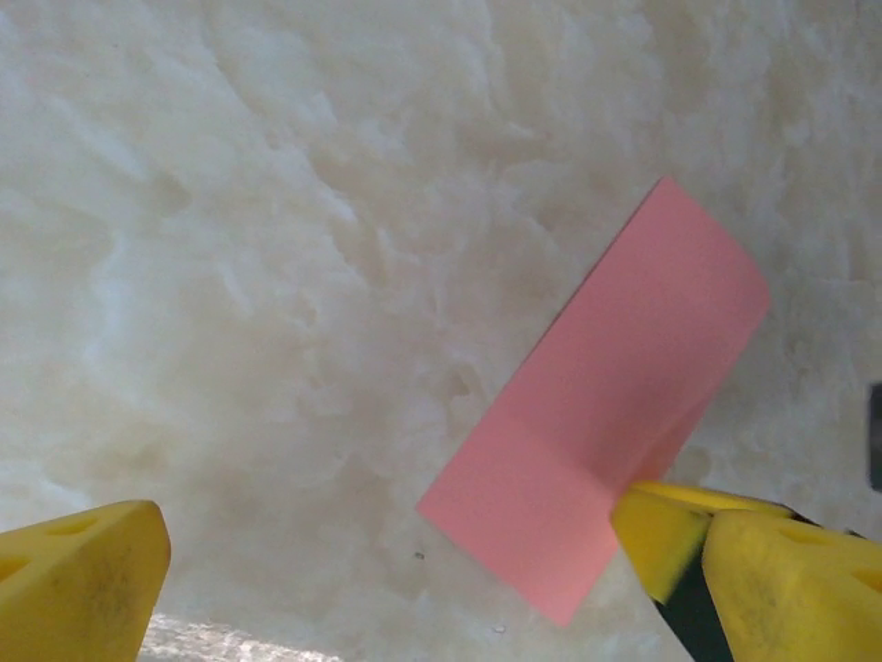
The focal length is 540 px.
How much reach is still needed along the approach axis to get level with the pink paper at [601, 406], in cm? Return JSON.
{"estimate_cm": 14.4}
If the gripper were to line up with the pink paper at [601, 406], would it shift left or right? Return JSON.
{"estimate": "right"}
